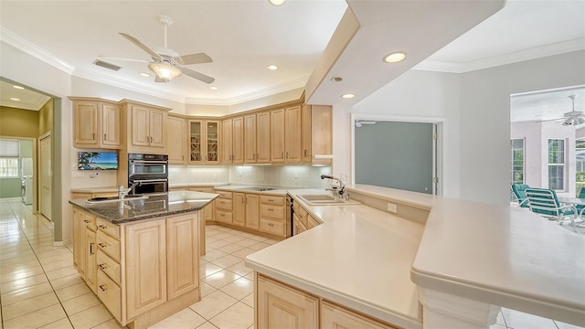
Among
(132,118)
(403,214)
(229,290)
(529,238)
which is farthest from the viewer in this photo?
(132,118)

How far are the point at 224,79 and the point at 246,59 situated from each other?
1.00m

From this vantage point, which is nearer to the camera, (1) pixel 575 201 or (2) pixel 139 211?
(2) pixel 139 211

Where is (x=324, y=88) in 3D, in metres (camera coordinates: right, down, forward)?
(0.39, -0.92, 2.68)

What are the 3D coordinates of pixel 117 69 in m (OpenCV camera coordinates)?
(-3.00, -1.62, 3.80)

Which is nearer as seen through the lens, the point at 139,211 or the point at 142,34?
the point at 139,211

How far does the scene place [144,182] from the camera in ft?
13.4

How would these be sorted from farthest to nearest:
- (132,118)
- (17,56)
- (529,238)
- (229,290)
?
(132,118)
(17,56)
(229,290)
(529,238)

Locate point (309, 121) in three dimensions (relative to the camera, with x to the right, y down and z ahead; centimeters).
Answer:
(28, -73, 371)

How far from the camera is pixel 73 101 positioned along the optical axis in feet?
12.4

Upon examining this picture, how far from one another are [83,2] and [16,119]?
594 centimetres

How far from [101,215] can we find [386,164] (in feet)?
18.4

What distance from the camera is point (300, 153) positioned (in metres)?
3.85

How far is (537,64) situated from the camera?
3084mm

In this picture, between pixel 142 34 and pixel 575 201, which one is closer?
pixel 142 34

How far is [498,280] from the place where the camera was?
53 cm

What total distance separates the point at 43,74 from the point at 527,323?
654 centimetres

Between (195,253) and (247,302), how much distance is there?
0.70 meters

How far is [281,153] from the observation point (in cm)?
414

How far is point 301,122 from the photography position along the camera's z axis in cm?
384

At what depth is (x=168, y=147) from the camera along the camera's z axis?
4746mm

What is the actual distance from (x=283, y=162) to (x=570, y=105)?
19.8 feet

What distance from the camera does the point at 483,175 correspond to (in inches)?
134
